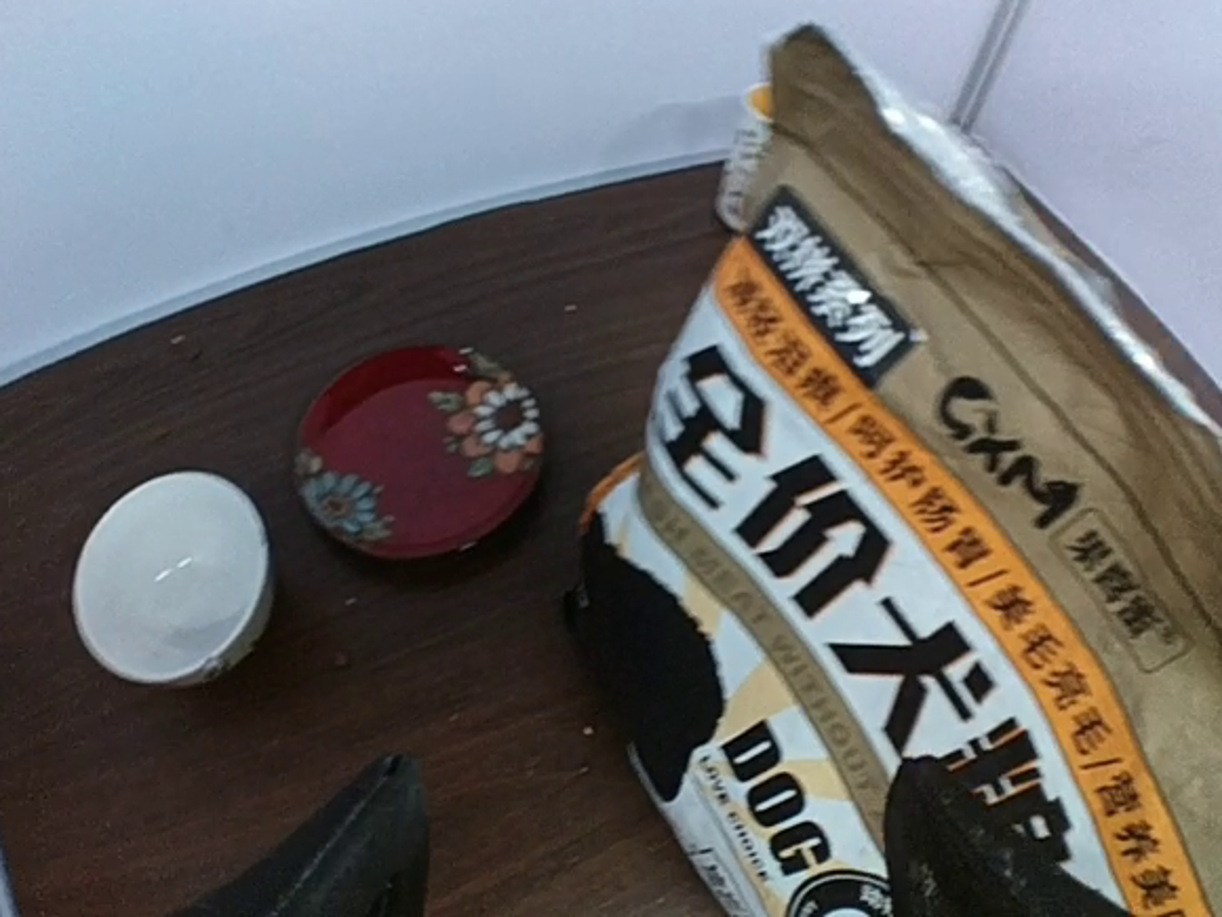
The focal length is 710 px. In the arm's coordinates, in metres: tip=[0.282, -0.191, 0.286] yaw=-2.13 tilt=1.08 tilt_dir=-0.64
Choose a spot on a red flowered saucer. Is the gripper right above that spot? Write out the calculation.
Red flowered saucer: pixel (424, 452)
Where the gripper would land: (578, 867)
Gap right in the picture: about -0.111 m
Gap up in the picture: about 0.235 m
Picture right, in the arm's axes = (cos(yaw), sin(yaw)) = (cos(-2.13), sin(-2.13)) = (-0.531, -0.848)
Picture up, in the arm's axes = (-sin(yaw), cos(yaw)) = (0.848, -0.531)
Move = gap right * picture right + gap up * picture up = -0.111 * (-0.531, -0.848) + 0.235 * (0.848, -0.531) = (0.258, -0.031) m
Goal = tip + move = (0.282, -0.191) + (0.258, -0.031) = (0.540, -0.222) m
Length of the move = sqrt(0.258^2 + (-0.031)^2) = 0.260 m
Lined up (within 0.02 m)? 0.260 >= 0.02, so no
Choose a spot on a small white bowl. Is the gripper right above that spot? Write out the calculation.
Small white bowl: pixel (171, 576)
Where the gripper would land: (578, 867)
Gap right in the picture: about -0.244 m
Gap up in the picture: about 0.122 m
Picture right, in the arm's axes = (cos(yaw), sin(yaw)) = (cos(-2.13), sin(-2.13)) = (-0.531, -0.848)
Picture up, in the arm's axes = (-sin(yaw), cos(yaw)) = (0.848, -0.531)
Move = gap right * picture right + gap up * picture up = -0.244 * (-0.531, -0.848) + 0.122 * (0.848, -0.531) = (0.233, 0.142) m
Goal = tip + move = (0.282, -0.191) + (0.233, 0.142) = (0.515, -0.049) m
Length of the move = sqrt(0.233^2 + 0.142^2) = 0.273 m
Lined up (within 0.02 m)? 0.273 >= 0.02, so no
